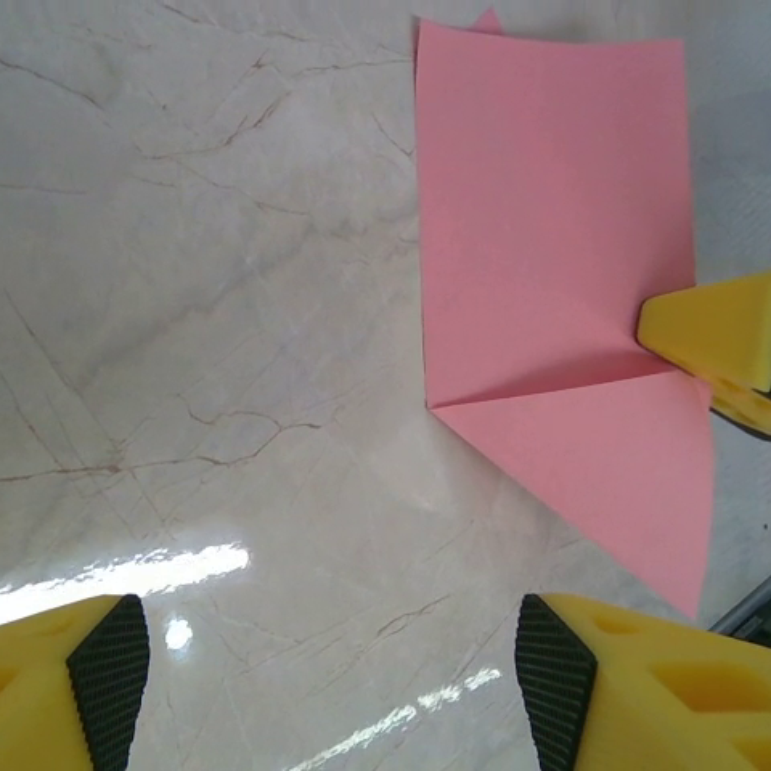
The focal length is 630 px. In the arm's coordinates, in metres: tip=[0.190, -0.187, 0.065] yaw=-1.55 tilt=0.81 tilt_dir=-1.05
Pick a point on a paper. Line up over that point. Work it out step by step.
Paper: pixel (553, 143)
Spot straight below the gripper: (161, 542)
Error right in the image ≈ 0.136 m
Error up in the image ≈ 0.102 m
Image right, in the arm's axes = (cos(yaw), sin(yaw)) = (cos(-1.55), sin(-1.55)) = (0.021, -1.000)
Image up, in the arm's axes = (-sin(yaw), cos(yaw)) = (1.000, 0.021)
Move = error right * image right + error up * image up = 0.136 * (0.021, -1.000) + 0.102 * (1.000, 0.021) = (0.105, -0.134) m
Target = tip + move = (0.190, -0.187) + (0.105, -0.134) = (0.295, -0.321) m
Length of the move = sqrt(0.105^2 + (-0.134)^2) = 0.170 m
Lined up already (within 0.02 m)? 0.170 >= 0.02, so no
